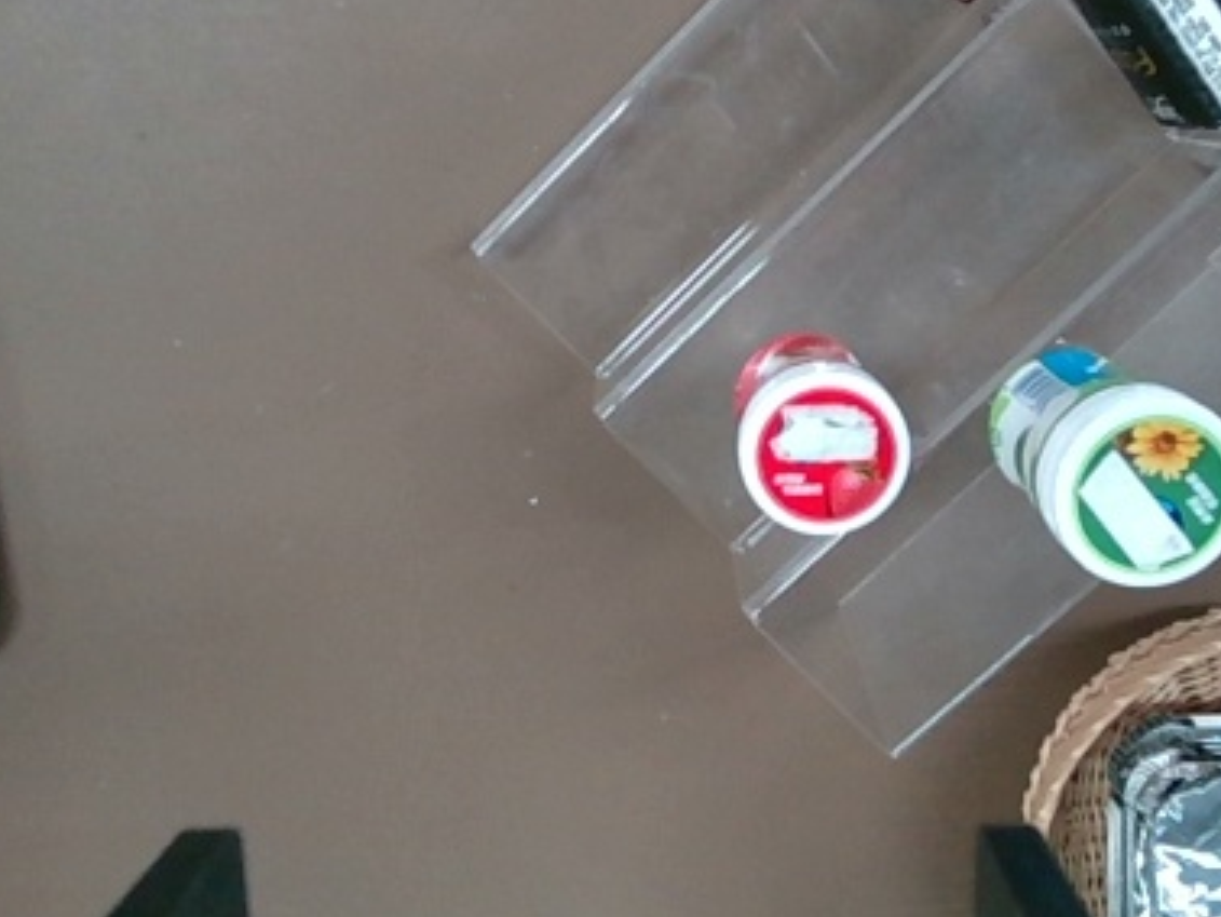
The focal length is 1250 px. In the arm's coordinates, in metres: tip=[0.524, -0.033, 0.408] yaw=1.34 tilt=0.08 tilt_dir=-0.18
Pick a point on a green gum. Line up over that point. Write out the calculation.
Green gum: at (1125, 471)
Going straight down, the gripper lands at: (669, 370)
Error right in the image ~ 0.126 m
Error up in the image ~ -0.003 m
Image right, in the arm's axes = (cos(yaw), sin(yaw)) = (cos(1.34), sin(1.34)) = (0.229, 0.973)
Image up, in the arm's axes = (-sin(yaw), cos(yaw)) = (-0.973, 0.229)
Move = error right * image right + error up * image up = 0.126 * (0.229, 0.973) + (-0.003) * (-0.973, 0.229) = (0.032, 0.122) m
New position = tip + move = (0.524, -0.033) + (0.032, 0.122) = (0.556, 0.089) m
Distance to move = sqrt(0.032**2 + 0.122**2) = 0.126 m
Lined up before the move (within 0.02 m)? 0.126 >= 0.02, so no
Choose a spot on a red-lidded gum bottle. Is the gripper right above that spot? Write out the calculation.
Red-lidded gum bottle: at (814, 442)
Going straight down, the gripper lands at: (669, 370)
Error right in the image ~ 0.048 m
Error up in the image ~ -0.008 m
Image right, in the arm's axes = (cos(yaw), sin(yaw)) = (cos(1.34), sin(1.34)) = (0.229, 0.973)
Image up, in the arm's axes = (-sin(yaw), cos(yaw)) = (-0.973, 0.229)
Move = error right * image right + error up * image up = 0.048 * (0.229, 0.973) + (-0.008) * (-0.973, 0.229) = (0.019, 0.045) m
New position = tip + move = (0.524, -0.033) + (0.019, 0.045) = (0.543, 0.012) m
Distance to move = sqrt(0.019**2 + 0.045**2) = 0.049 m
Lined up (within 0.02 m)? 0.049 >= 0.02, so no
